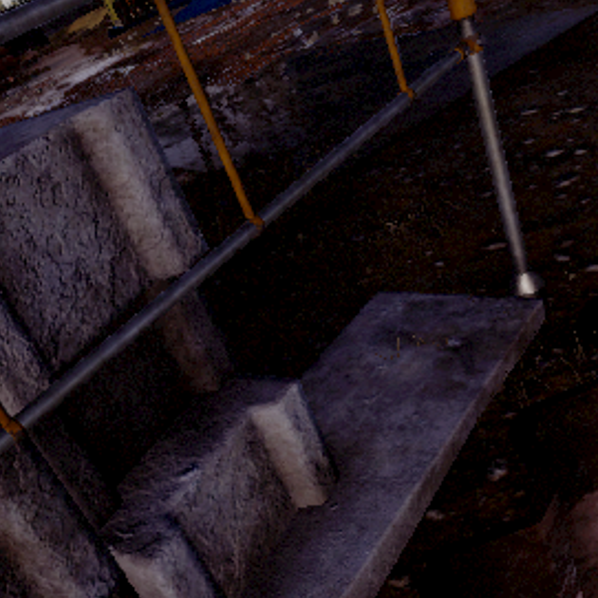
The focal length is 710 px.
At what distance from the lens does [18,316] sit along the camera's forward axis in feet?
4.08

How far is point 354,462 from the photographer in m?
1.89

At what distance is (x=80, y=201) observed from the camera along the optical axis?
1.36m

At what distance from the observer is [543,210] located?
2898 millimetres

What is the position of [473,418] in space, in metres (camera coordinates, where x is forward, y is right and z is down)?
(1.95, 0.46, 0.33)

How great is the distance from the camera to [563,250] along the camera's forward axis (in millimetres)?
2616

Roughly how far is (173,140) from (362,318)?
412 centimetres

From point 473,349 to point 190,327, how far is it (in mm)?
896

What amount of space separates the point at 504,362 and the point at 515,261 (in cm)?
39

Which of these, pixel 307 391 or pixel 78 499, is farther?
pixel 307 391

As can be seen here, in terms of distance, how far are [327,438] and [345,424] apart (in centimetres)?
7

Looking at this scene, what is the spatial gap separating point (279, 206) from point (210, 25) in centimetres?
1297

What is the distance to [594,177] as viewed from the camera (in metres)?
2.96

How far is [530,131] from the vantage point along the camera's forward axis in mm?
3562

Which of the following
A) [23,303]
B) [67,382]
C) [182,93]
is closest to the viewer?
[67,382]

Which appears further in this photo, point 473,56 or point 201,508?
point 473,56

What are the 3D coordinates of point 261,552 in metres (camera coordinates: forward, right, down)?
(1.69, -0.10, 0.62)

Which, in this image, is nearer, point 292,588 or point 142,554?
point 142,554

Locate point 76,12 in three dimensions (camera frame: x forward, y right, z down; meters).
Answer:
(37.05, -11.81, -14.95)

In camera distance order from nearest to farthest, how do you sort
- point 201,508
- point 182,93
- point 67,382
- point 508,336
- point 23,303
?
1. point 67,382
2. point 23,303
3. point 201,508
4. point 508,336
5. point 182,93

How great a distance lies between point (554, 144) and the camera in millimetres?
3327

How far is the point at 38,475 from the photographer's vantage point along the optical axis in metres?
1.17

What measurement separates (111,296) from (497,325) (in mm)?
1260
